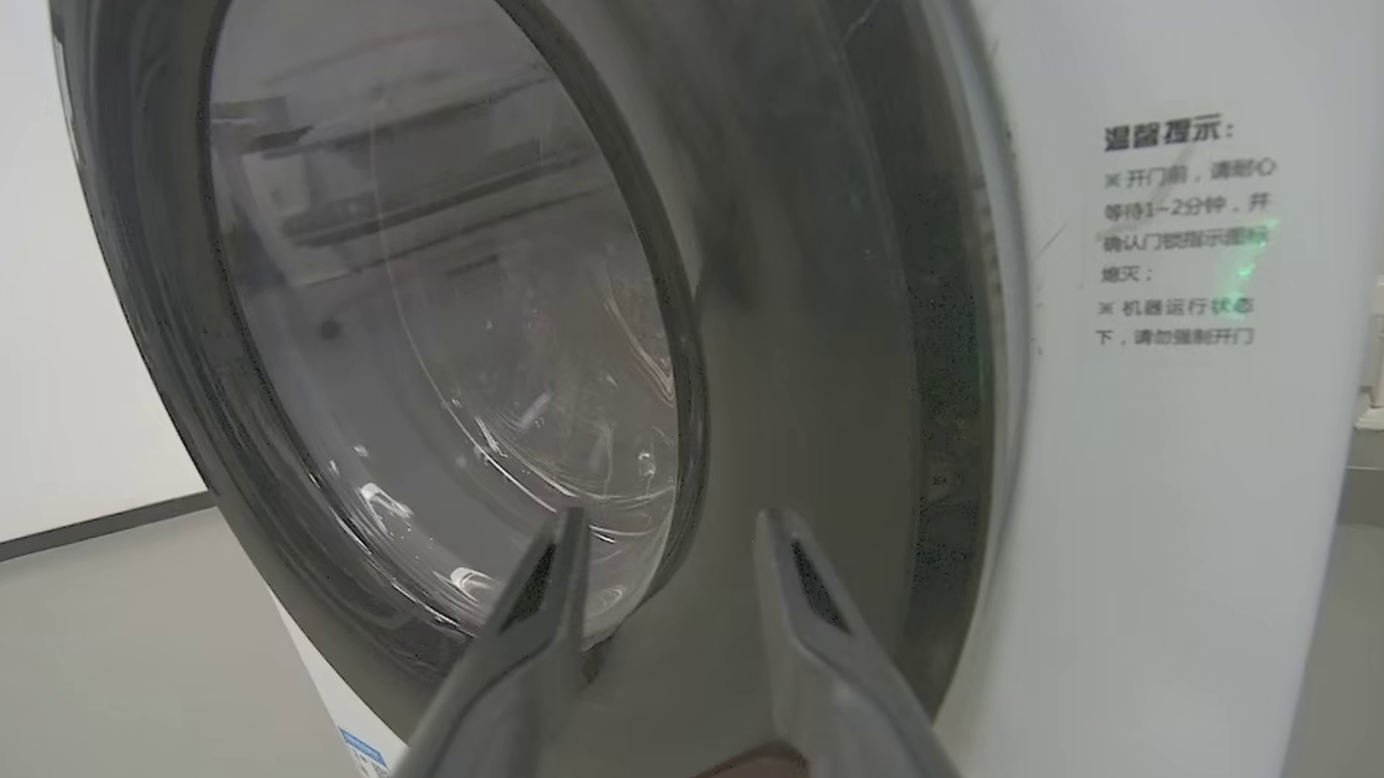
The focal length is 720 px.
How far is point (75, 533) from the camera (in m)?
1.758
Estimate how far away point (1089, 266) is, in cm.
17.1
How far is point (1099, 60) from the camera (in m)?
0.153
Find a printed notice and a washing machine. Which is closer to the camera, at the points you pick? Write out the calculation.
Printed notice: at (1185, 184), depth: about 15.3 cm
Washing machine: at (672, 206), depth: about 18.9 cm
Depths: 15.3 < 18.9
Closer: printed notice
